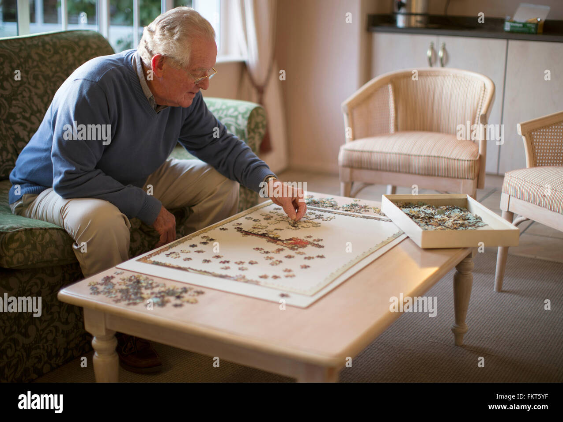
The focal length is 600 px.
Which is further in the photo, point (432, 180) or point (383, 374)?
point (432, 180)

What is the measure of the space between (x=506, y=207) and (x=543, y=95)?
1.66 m

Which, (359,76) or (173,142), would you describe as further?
(359,76)

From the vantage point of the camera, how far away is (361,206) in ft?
7.04

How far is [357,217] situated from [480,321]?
68 cm

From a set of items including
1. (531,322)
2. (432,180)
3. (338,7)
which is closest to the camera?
(531,322)

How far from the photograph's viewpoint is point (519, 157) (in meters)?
3.95

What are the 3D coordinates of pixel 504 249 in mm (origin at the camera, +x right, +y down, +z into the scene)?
(907, 156, 2447)

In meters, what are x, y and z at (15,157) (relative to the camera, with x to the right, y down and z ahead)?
(-1.02, -0.21, 2.30)

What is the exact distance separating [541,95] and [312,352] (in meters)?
3.20

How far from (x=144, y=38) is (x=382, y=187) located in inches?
100

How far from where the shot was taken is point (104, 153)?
6.51ft

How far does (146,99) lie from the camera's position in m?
1.99

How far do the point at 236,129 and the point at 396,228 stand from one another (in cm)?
108

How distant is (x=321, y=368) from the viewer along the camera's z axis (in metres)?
1.19

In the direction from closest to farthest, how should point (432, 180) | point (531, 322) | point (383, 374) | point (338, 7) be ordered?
point (383, 374), point (531, 322), point (432, 180), point (338, 7)

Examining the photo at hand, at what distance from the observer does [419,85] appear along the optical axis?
10.8 ft

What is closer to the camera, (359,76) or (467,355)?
(467,355)

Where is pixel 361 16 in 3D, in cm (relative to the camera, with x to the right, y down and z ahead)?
(55, -134, 412)

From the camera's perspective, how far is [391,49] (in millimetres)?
4186

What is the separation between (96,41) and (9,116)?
0.59m

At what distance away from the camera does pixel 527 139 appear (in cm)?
254

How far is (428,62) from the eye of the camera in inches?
160
